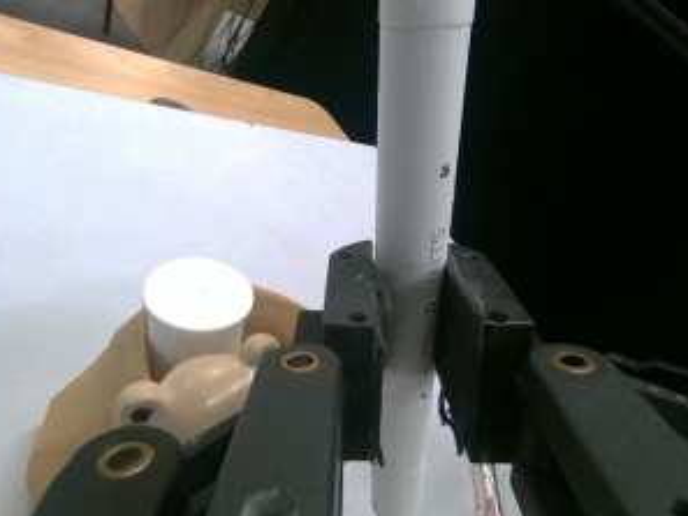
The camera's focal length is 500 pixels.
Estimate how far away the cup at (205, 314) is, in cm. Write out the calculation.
Real span ≈ 2.4 cm
Opposite edges: (148, 320), (252, 310)
Apparent span = sqrt((252 - 148)^2 + (320 - 310)^2) = 104 px
Depth = focal length * real span / apparent span = 500 * 2.4 / 104 = 11.5 cm
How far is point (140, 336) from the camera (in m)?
0.127
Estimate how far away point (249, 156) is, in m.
0.386
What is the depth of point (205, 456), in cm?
6.7
